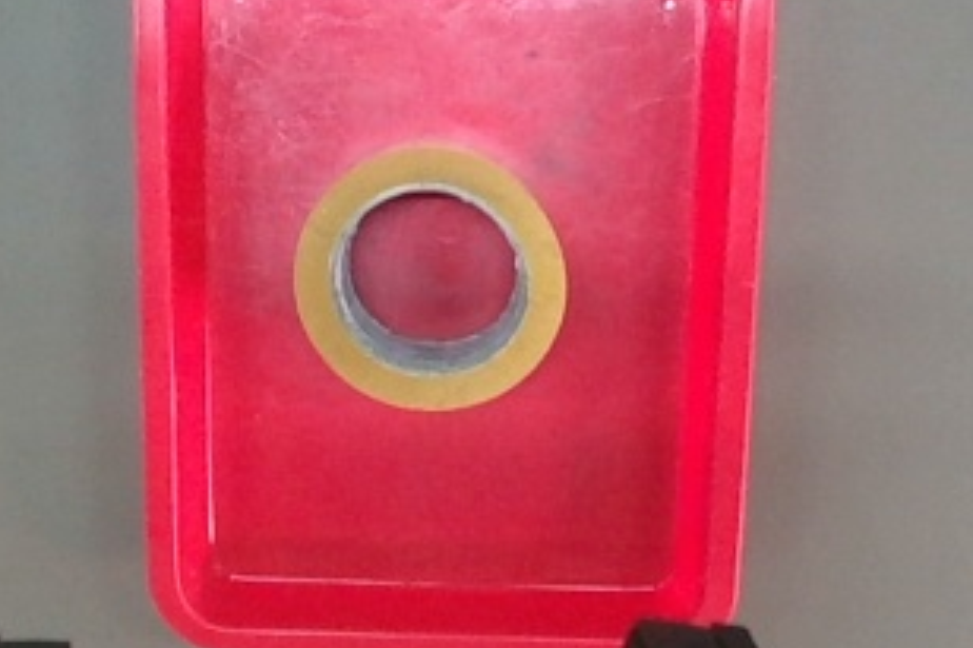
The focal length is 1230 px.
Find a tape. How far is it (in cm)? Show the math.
Position in the image: (399, 371)
Opposite edges: (295, 278), (567, 278)
Span in the image = 567 - 295 = 272 px
Physical span ~ 11.2 cm
Depth = focal length * physical span / span in the image = 1230 * 11.2 / 272 = 50.6 cm
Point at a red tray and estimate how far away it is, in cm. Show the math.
Position in the image: (447, 137)
Opposite edges: (143, 278), (756, 284)
Span in the image = sqrt((756 - 143)**2 + (284 - 278)**2) = 613 px
Physical span ~ 26.4 cm
Depth = focal length * physical span / span in the image = 1230 * 26.4 / 613 = 53.0 cm
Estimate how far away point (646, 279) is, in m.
0.549
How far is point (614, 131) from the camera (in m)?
0.539
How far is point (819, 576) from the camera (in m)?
0.568
